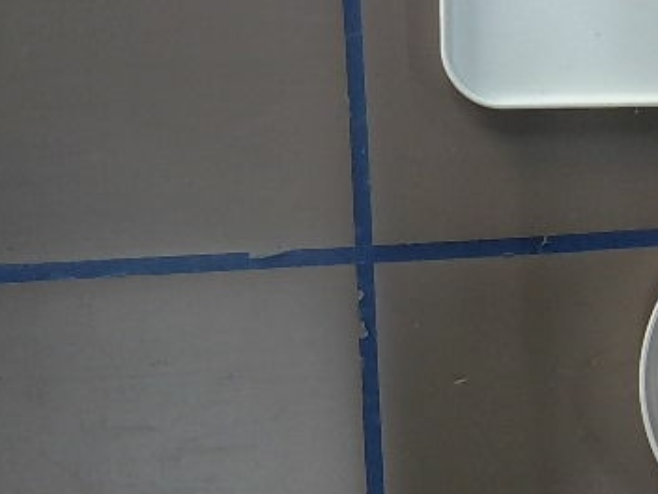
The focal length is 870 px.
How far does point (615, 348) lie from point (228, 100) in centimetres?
25.8

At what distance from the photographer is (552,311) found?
48.3 cm

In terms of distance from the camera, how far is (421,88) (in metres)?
0.487

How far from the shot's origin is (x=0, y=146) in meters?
0.495

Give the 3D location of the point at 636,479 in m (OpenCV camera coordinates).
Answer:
(0.174, 0.132, 0.480)

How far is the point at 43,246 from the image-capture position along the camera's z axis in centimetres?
49.4

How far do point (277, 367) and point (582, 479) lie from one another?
0.184 m

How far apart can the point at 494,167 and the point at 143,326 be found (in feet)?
0.711

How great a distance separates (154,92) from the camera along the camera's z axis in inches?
19.40

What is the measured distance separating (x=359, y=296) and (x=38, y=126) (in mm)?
203

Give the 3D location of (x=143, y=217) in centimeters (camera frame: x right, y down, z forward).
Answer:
(-10.4, -1.6, 49.2)

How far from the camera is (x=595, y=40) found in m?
0.483

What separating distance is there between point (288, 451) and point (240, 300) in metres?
0.090

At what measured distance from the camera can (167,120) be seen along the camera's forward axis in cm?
49.2

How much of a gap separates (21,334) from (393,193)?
224mm

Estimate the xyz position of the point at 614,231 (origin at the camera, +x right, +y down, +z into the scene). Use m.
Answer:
(0.160, -0.009, 0.483)

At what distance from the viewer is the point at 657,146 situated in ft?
1.583

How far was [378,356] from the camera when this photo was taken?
486 millimetres
